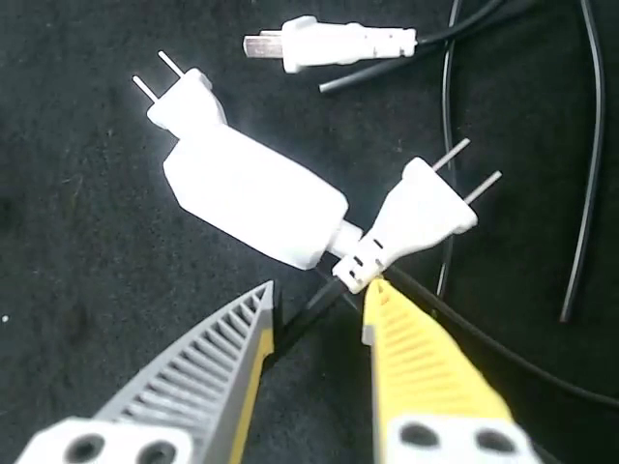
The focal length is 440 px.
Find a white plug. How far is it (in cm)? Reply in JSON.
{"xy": [230, 181], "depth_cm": 13.0}
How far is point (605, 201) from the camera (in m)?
0.128
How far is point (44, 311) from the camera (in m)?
0.168
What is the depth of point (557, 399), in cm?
12.4
